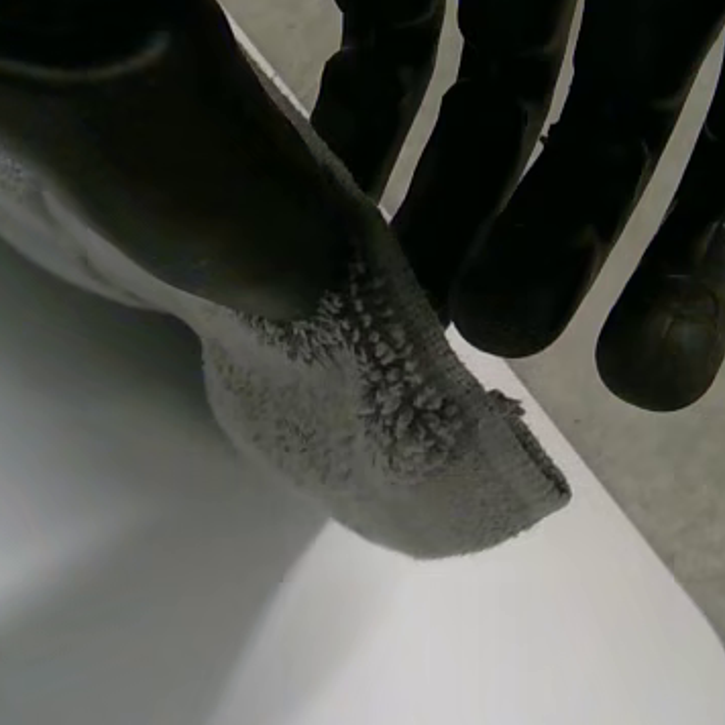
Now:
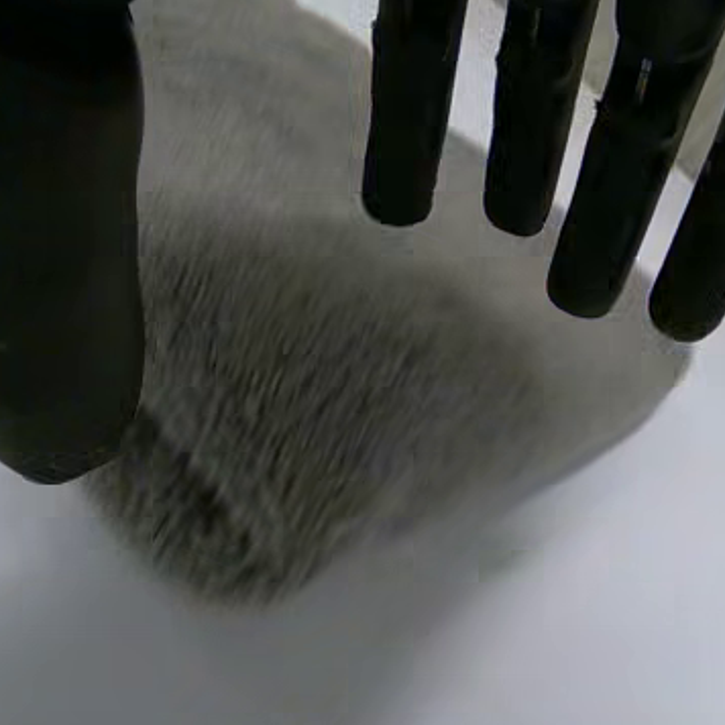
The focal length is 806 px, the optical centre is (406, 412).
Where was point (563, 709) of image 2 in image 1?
out of view
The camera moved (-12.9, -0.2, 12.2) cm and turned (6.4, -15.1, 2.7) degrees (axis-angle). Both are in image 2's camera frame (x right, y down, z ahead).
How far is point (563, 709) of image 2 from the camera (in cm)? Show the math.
In image 1: out of view, so can't triangulate
Depth by eye ≈ 18.2 cm
